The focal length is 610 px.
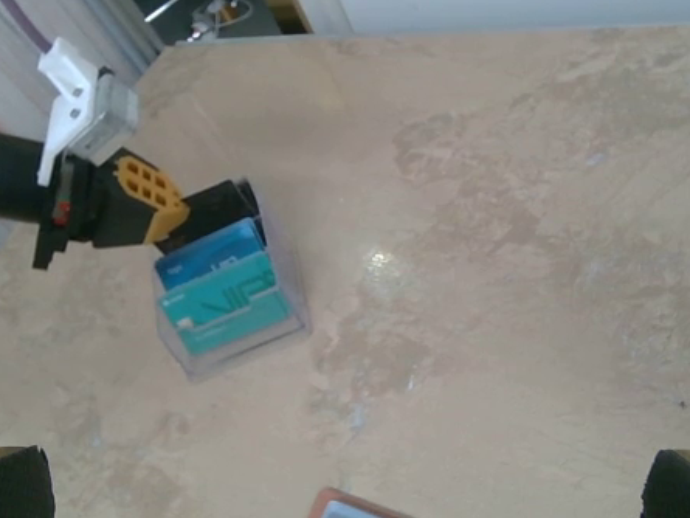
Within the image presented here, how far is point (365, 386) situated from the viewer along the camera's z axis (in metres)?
0.418

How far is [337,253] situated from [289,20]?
0.466m

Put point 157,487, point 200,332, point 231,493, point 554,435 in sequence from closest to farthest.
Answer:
point 554,435 < point 231,493 < point 157,487 < point 200,332

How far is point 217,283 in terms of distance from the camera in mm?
452

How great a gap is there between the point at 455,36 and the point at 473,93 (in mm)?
98

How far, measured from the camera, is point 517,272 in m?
0.425

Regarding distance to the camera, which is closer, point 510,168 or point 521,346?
point 521,346

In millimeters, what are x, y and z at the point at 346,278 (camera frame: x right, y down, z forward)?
(1, 15, 483)

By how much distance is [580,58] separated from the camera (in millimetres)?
525

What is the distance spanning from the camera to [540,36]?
565 millimetres

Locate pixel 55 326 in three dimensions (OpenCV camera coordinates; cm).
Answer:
(-28.3, 6.6, 59.1)

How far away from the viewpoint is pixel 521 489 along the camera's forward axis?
0.342 meters

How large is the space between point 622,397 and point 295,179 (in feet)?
1.137

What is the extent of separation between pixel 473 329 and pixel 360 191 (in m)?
0.179

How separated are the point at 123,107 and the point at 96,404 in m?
0.265

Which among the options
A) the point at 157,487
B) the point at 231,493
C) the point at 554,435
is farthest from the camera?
the point at 157,487

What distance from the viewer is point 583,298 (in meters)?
0.394

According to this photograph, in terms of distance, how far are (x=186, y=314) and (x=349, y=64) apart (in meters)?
0.344

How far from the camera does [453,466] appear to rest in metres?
0.364

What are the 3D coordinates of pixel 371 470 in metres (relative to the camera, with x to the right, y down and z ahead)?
(0.016, 0.132, 0.381)

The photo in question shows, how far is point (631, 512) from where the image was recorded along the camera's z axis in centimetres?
31.4

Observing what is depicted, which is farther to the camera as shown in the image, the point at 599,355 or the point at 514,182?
the point at 514,182
